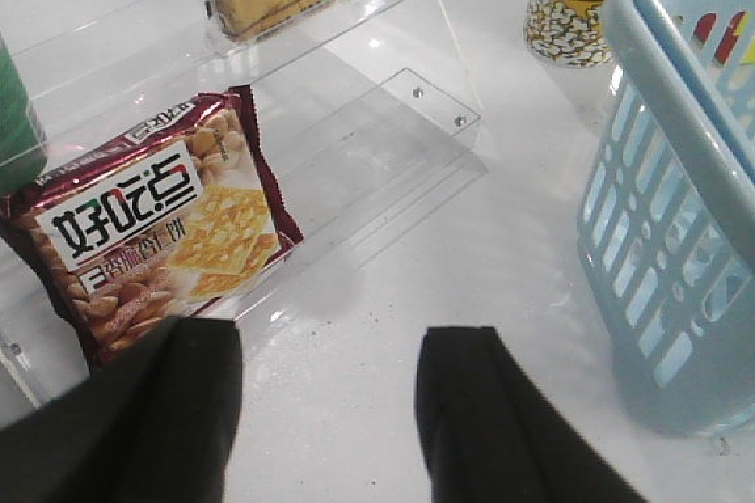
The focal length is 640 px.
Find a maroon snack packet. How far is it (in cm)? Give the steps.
Location: (161, 223)
Opposite edges: (44, 286), (268, 167)
Apparent size = √((268 − 44)² + (286 − 167)²) = 254 px
Actual size ≈ 13.4 cm
Distance = focal length × actual size / apparent size = 640 × 13.4 / 254 = 33.8 cm
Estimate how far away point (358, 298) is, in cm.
41.6
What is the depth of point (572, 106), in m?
0.53
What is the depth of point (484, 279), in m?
0.43
